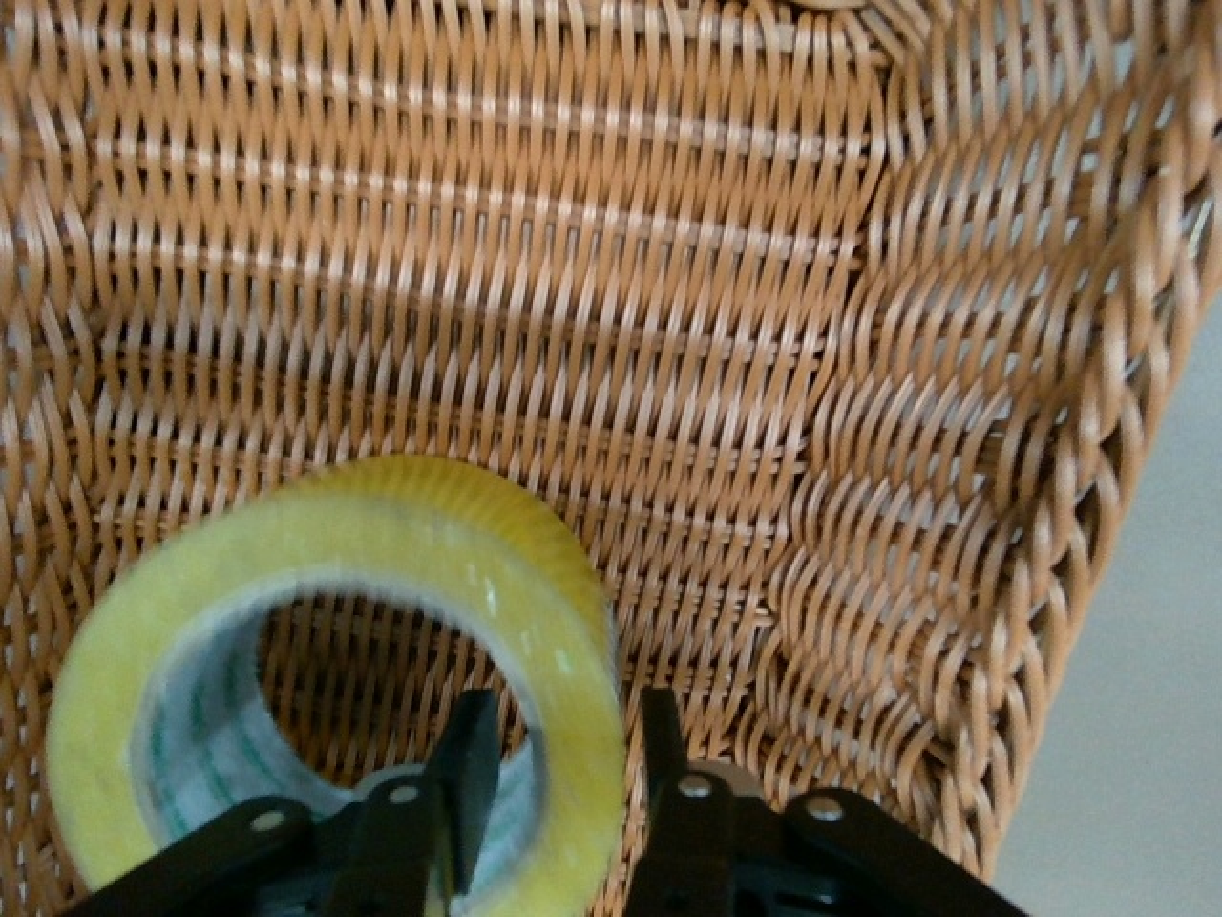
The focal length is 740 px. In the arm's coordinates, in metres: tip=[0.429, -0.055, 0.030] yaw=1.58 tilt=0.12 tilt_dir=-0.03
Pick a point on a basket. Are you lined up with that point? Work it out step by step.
Basket: at (816, 295)
Spot straight below the gripper: (567, 730)
Error right in the picture ~ 0.059 m
Error up in the picture ~ 0.093 m
Picture right, in the arm's axes = (cos(yaw), sin(yaw)) = (cos(1.58), sin(1.58)) = (-0.009, 1.000)
Picture up, in the arm's axes = (-sin(yaw), cos(yaw)) = (-1.000, -0.009)
Move = error right * picture right + error up * picture up = 0.059 * (-0.009, 1.000) + 0.093 * (-1.000, -0.009) = (-0.094, 0.058) m
New position = tip + move = (0.429, -0.055) + (-0.094, 0.058) = (0.335, 0.003) m
Length of the move = sqrt((-0.094)**2 + 0.058**2) = 0.110 m
Lined up (within 0.02 m)? 0.110 >= 0.02, so no
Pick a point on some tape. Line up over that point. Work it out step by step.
Tape: at (163, 736)
Spot straight below the gripper: (567, 730)
Error right in the picture ~ -0.082 m
Error up in the picture ~ 0.008 m
Picture right, in the arm's axes = (cos(yaw), sin(yaw)) = (cos(1.58), sin(1.58)) = (-0.009, 1.000)
Picture up, in the arm's axes = (-sin(yaw), cos(yaw)) = (-1.000, -0.009)
Move = error right * picture right + error up * picture up = -0.082 * (-0.009, 1.000) + 0.008 * (-1.000, -0.009) = (-0.007, -0.082) m
New position = tip + move = (0.429, -0.055) + (-0.007, -0.082) = (0.422, -0.137) m
Length of the move = sqrt((-0.007)**2 + (-0.082)**2) = 0.082 m
Already lined up (within 0.02 m)? 0.082 >= 0.02, so no
